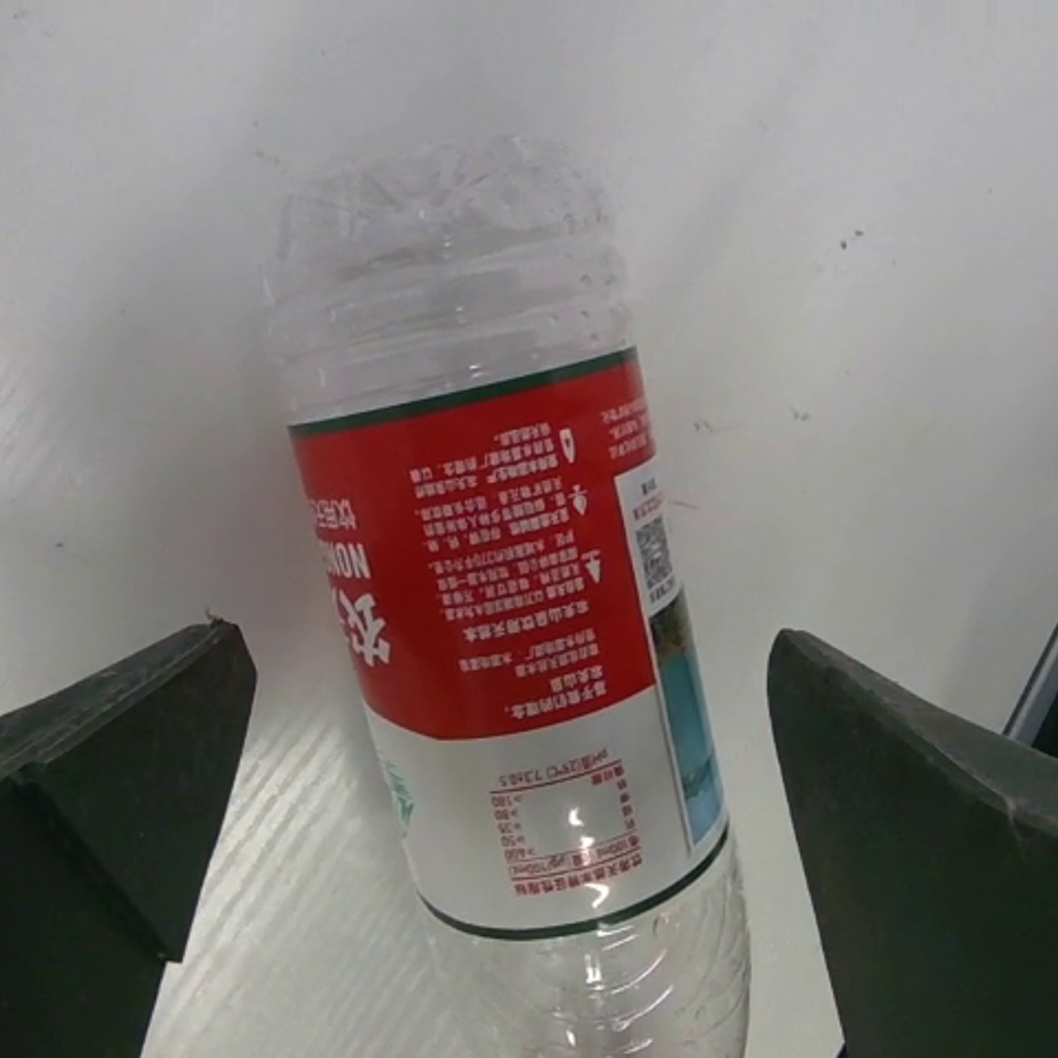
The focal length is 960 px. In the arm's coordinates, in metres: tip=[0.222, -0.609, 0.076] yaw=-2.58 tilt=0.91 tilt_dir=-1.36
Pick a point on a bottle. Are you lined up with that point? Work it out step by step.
Bottle: at (503, 598)
Going straight down, the gripper lands at: (505, 645)
Gap right in the picture ~ -0.001 m
Gap up in the picture ~ 0.008 m
Picture right, in the arm's axes = (cos(yaw), sin(yaw)) = (cos(-2.58), sin(-2.58)) = (-0.846, -0.533)
Picture up, in the arm's axes = (-sin(yaw), cos(yaw)) = (0.533, -0.846)
Move = gap right * picture right + gap up * picture up = -0.001 * (-0.846, -0.533) + 0.008 * (0.533, -0.846) = (0.005, -0.006) m
Target = tip + move = (0.222, -0.609) + (0.005, -0.006) = (0.227, -0.615) m
Distance to move = sqrt(0.005**2 + (-0.006)**2) = 0.008 m
Lined up (within 0.02 m)? 0.008 < 0.02, so yes
